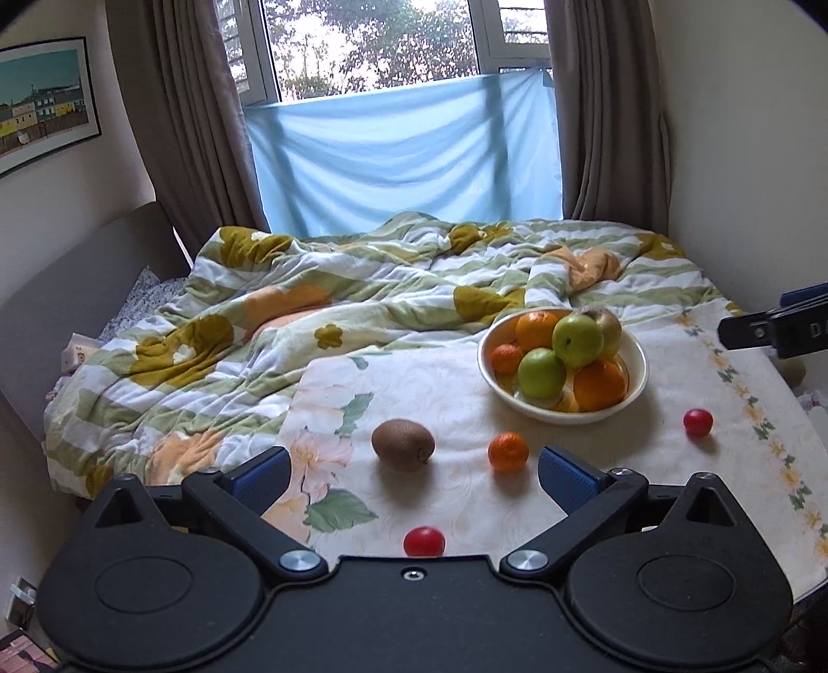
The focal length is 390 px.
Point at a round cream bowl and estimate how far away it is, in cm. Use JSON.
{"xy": [639, 382], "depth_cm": 36.2}
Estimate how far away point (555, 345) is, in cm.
37.0
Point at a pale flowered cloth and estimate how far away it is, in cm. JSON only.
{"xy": [465, 497], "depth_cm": 32.8}
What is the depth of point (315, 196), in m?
1.54
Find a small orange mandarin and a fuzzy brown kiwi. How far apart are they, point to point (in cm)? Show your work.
Small orange mandarin: pixel (507, 452), depth ≈ 32.7 cm
Fuzzy brown kiwi: pixel (403, 444), depth ≈ 34.1 cm
Offset across the image ≈ 9.2 cm
Depth offset = 34.1 - 32.7 = 1.4 cm
Total distance = √(offset across the image² + depth offset²) = √(9.2² + 1.4²) = 9.3 cm
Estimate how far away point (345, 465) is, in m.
0.38
